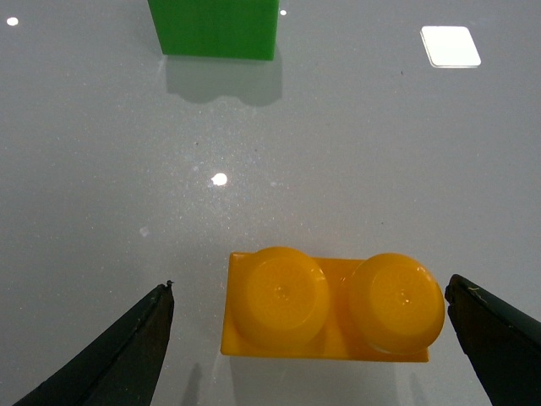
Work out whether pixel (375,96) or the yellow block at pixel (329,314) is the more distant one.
I'd go with pixel (375,96).
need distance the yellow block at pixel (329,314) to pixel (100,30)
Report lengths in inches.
8.2 in or so.
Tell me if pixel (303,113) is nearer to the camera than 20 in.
yes
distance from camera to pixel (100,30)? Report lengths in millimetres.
I'd estimate 199 mm.
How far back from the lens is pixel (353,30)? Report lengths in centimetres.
About 21.5 cm.
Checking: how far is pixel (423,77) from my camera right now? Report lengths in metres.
Estimated at 0.204 m.
